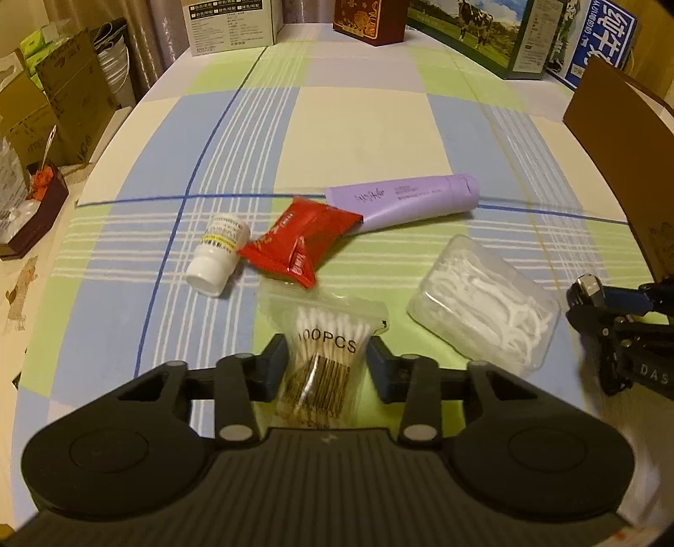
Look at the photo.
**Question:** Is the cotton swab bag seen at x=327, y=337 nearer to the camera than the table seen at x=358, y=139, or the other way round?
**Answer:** the cotton swab bag

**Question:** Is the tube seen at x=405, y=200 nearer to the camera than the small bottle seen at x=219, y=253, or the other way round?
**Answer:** the small bottle

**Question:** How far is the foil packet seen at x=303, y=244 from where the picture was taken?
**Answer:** 17.7 cm

